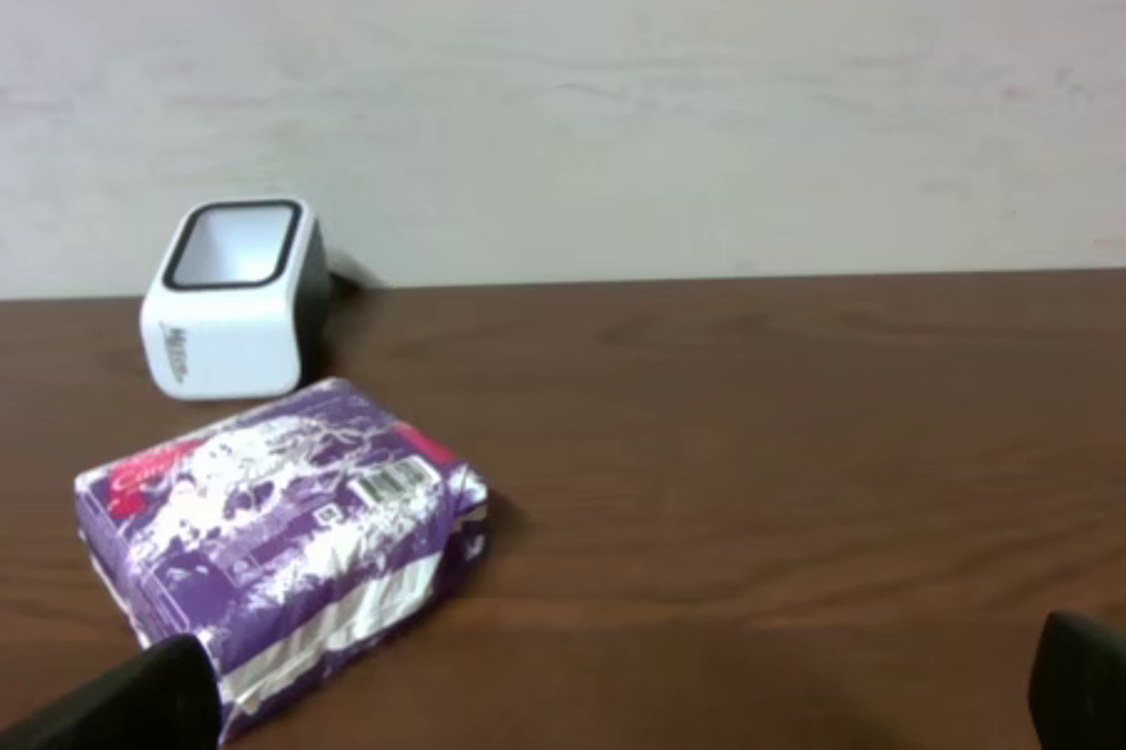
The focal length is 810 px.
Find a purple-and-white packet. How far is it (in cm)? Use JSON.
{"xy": [280, 529], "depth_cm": 28.1}
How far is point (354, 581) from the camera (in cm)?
28.5
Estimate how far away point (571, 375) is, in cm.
49.1
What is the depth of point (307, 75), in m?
0.536
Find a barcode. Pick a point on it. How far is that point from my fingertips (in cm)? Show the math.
Where the fingertips would meet: pixel (606, 702), depth: about 9.5 cm
Barcode: pixel (402, 479), depth: about 30.8 cm
Ahead = object depth - fingertip depth = 30.8 - 9.5 = 21.3 cm
Right of the fingertips: about -7.8 cm
Down from the fingertips: about -0.7 cm
Straight-line distance = sqrt(ahead^2 + right^2 + down^2) = sqrt(21.3^2 + (-7.8)^2 + (-0.7)^2) = 22.7 cm
